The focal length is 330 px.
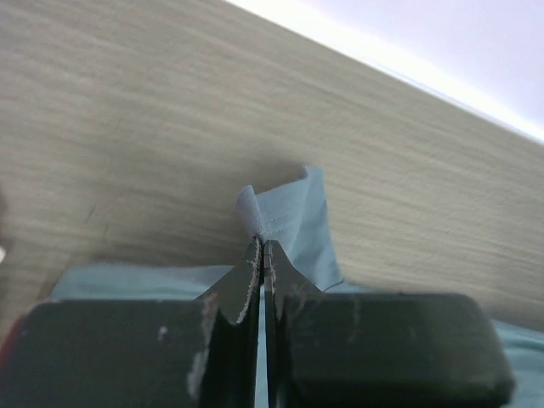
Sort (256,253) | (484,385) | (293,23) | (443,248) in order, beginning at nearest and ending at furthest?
(484,385), (256,253), (293,23), (443,248)

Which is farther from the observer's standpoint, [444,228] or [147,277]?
[444,228]

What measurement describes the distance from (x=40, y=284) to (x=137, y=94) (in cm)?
15.9

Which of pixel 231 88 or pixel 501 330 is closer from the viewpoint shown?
pixel 231 88

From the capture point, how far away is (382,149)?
34.4 cm

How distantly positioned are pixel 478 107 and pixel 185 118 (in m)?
0.35

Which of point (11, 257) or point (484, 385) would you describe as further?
point (11, 257)

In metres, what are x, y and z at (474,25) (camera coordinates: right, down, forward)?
(0.179, -0.159, 0.292)

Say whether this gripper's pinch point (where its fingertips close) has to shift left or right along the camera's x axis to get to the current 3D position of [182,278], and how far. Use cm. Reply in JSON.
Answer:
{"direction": "left", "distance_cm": 6.8}

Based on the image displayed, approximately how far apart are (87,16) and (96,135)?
95 millimetres

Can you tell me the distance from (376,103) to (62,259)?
31.7 centimetres

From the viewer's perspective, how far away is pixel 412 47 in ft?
1.09

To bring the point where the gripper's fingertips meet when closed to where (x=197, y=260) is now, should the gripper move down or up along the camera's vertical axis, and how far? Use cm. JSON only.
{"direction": "down", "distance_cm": 2.6}

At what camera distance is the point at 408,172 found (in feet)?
1.16

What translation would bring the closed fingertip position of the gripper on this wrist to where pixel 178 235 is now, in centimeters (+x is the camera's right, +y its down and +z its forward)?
(-7.2, 0.6, 11.9)

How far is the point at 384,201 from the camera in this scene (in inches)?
13.36

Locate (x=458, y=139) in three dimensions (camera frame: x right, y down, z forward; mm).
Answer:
(215, -77, 384)

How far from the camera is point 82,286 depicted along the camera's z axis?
240mm

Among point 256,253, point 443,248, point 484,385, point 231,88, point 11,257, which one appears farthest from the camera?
point 443,248

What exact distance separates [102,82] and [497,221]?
17.27 inches

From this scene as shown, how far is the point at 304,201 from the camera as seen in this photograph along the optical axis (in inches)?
11.92

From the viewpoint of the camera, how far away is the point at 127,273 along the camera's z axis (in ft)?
0.82

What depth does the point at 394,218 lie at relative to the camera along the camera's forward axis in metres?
0.34

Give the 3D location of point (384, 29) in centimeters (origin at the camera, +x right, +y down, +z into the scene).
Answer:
(10.7, -16.9, 31.6)

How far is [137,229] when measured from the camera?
25.8 cm

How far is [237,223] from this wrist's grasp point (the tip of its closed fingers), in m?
0.14

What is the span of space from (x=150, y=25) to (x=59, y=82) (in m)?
0.09
